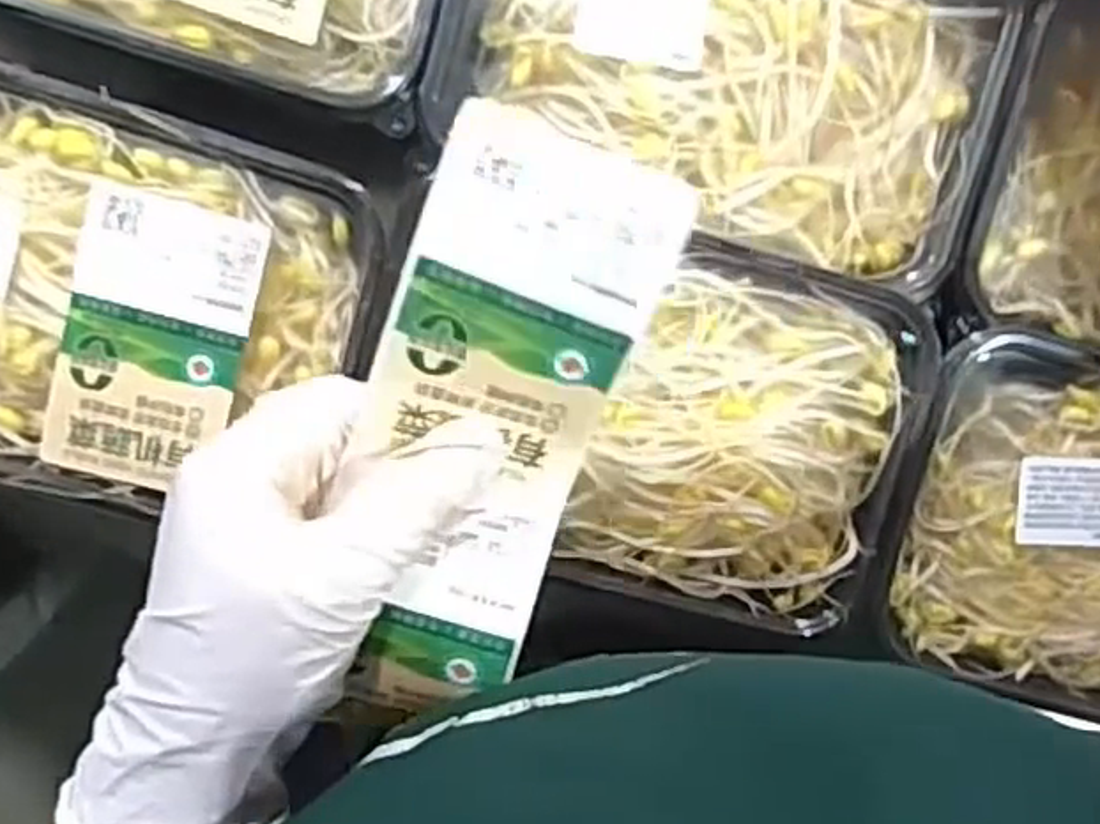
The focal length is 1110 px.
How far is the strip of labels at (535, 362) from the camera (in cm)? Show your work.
Endpoints: (582, 141), (377, 702)
True size ≈ 15.4 cm
Apparent size = √((582 − 377)² + (702 − 141)²) = 597 px
Distance = focal length × true size / apparent size = 1110 × 15.4 / 597 = 28.6 cm
